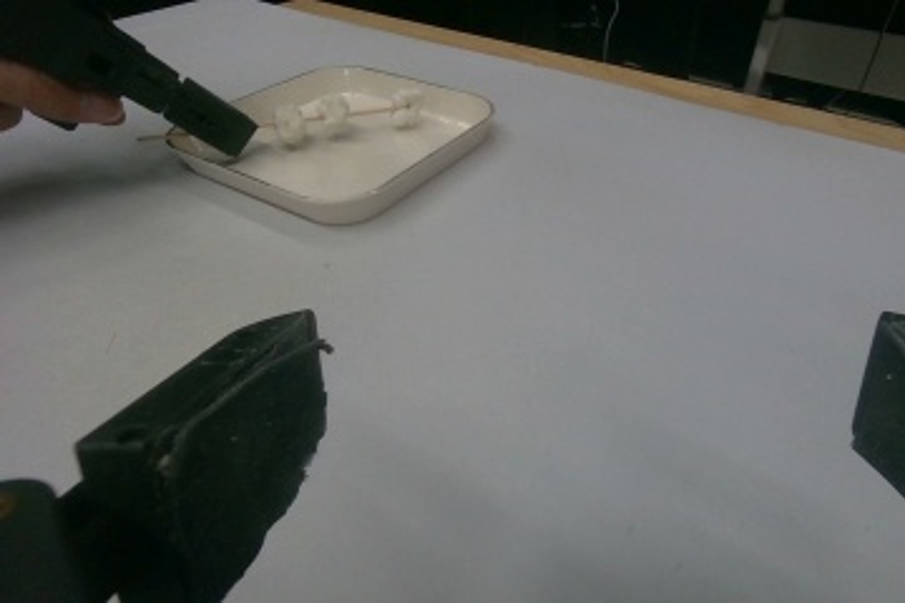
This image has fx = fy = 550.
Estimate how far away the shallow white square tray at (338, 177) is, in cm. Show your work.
Actual size ≈ 16.9 cm
Edges: (172, 145), (473, 145)
Size in the image = 473 - 172 = 301 px
Depth = focal length × actual size / size in the image = 550 × 16.9 / 301 = 30.9 cm
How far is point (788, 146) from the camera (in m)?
0.355
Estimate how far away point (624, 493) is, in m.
0.171
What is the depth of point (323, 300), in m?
0.234
